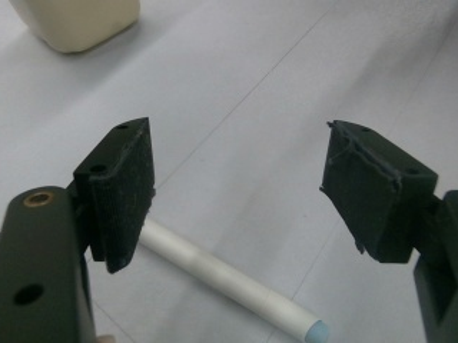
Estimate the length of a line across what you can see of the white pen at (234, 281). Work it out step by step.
Physical size ≈ 1.3 cm
Edges: (225, 297), (240, 272)
Size in the image = √((240 - 225)² + (297 - 272)²) = 29 px
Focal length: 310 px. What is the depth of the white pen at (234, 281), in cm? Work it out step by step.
Depth = focal length · physical size / size in the image = 310 · 1.3 / 29 = 13.9 cm
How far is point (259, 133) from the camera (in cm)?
19.7
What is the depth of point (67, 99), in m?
0.217
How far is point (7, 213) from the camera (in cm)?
7.0
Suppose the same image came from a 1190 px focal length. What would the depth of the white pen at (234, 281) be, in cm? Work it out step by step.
Depth = focal length · physical size / size in the image = 1190 · 1.3 / 29 = 53.3 cm
